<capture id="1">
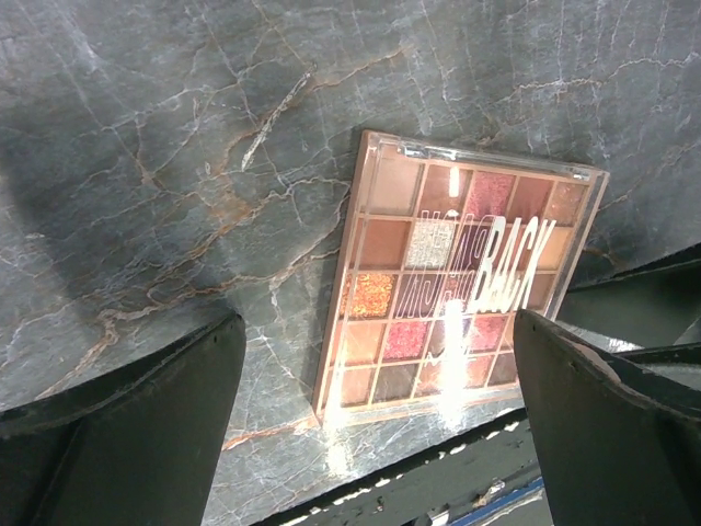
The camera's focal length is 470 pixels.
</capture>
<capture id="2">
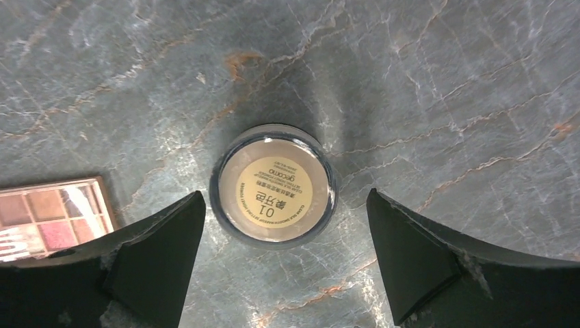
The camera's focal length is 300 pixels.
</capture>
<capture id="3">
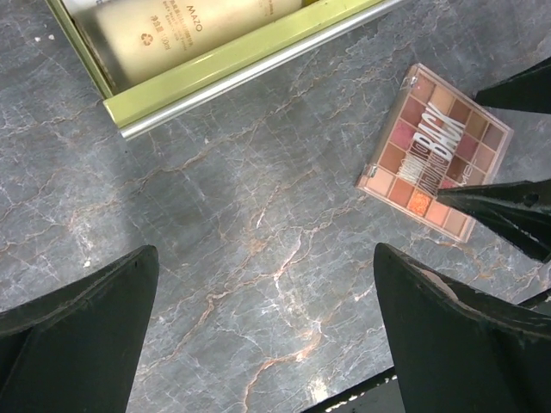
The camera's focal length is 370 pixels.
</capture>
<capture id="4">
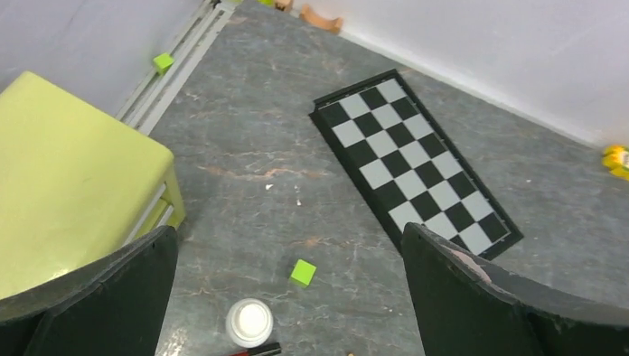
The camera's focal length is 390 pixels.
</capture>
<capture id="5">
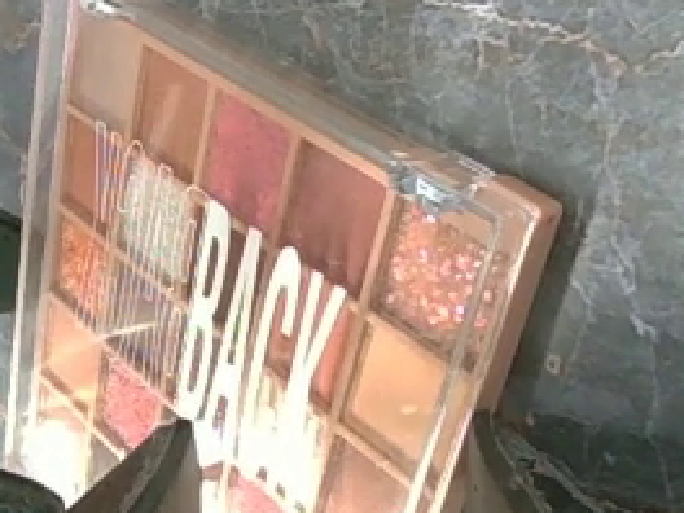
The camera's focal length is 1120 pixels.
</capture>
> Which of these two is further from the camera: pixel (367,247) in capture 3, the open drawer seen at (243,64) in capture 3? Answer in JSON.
{"value": "pixel (367,247) in capture 3"}
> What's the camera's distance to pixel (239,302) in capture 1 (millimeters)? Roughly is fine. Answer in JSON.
{"value_mm": 152}
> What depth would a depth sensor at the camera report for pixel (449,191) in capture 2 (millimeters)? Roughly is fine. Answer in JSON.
{"value_mm": 172}
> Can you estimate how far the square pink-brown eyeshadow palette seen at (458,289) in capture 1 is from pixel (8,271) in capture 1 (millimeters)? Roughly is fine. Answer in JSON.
{"value_mm": 142}
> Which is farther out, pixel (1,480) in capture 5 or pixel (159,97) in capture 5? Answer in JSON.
{"value": "pixel (159,97) in capture 5"}
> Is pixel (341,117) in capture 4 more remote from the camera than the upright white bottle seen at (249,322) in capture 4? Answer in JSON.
{"value": true}
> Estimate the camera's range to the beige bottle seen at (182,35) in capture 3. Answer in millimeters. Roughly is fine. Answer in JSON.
{"value_mm": 179}
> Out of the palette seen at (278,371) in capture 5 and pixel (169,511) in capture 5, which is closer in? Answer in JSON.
{"value": "pixel (169,511) in capture 5"}
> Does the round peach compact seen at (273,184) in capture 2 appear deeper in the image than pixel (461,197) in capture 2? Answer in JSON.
{"value": false}
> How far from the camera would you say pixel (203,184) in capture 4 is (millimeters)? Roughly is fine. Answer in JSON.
{"value_mm": 522}
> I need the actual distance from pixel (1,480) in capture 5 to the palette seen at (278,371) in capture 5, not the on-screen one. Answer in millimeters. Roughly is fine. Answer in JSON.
{"value_mm": 44}
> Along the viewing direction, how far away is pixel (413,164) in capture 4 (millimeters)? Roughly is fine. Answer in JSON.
{"value_mm": 563}
